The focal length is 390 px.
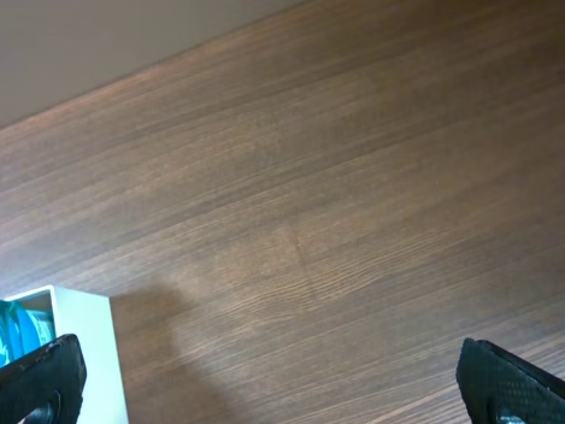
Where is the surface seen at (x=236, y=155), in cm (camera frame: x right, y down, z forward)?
(-5.7, -6.9, 48.4)

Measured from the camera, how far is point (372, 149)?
471 mm

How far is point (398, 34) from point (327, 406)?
465 millimetres

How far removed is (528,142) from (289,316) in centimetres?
34.2

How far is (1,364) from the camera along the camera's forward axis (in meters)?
0.29

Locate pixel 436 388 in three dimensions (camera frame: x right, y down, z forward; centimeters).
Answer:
(15.2, 17.3, 38.2)

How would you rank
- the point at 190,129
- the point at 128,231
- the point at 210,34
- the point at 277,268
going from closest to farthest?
1. the point at 277,268
2. the point at 128,231
3. the point at 190,129
4. the point at 210,34

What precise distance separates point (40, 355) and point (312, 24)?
55.2cm

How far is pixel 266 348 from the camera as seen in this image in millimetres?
409

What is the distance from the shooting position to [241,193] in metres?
0.47

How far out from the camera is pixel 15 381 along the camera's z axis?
6.9 centimetres

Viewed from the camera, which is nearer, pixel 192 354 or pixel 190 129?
pixel 192 354

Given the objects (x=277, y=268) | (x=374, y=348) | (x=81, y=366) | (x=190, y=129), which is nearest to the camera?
(x=81, y=366)

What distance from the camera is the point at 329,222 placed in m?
0.45

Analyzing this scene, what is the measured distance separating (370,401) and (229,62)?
0.45 m

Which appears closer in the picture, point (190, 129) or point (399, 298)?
point (399, 298)

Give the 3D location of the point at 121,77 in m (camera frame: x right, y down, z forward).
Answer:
(-0.224, -0.187, 0.539)

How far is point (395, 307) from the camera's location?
1.346 ft

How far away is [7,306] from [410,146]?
43.8cm

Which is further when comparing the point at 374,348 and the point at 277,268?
the point at 277,268

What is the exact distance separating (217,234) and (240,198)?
0.05m

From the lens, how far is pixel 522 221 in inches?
16.82

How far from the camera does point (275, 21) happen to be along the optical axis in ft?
1.80
